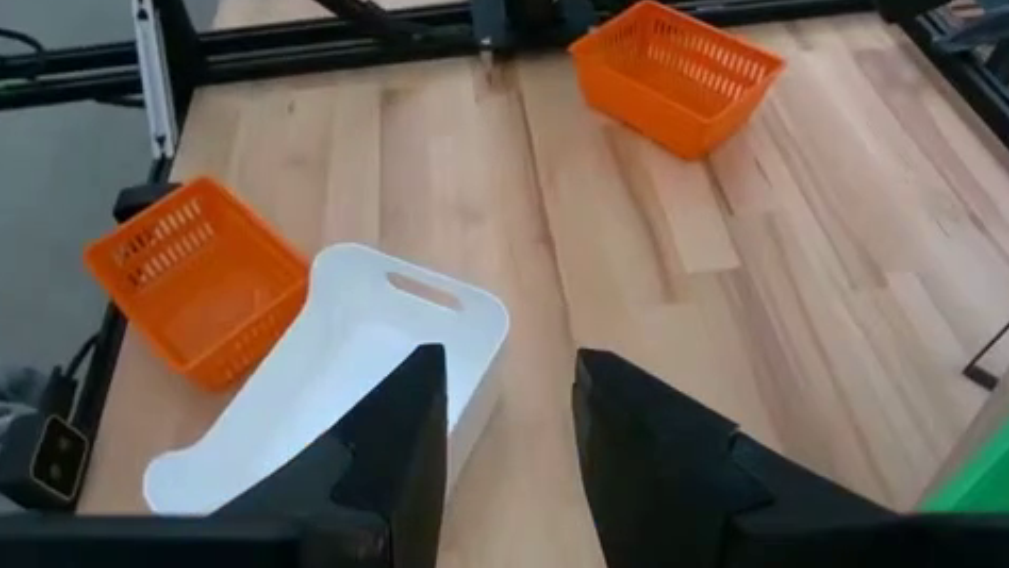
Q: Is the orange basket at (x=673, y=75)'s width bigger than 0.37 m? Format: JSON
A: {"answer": false}
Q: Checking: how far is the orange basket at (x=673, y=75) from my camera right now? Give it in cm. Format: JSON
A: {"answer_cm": 65.2}
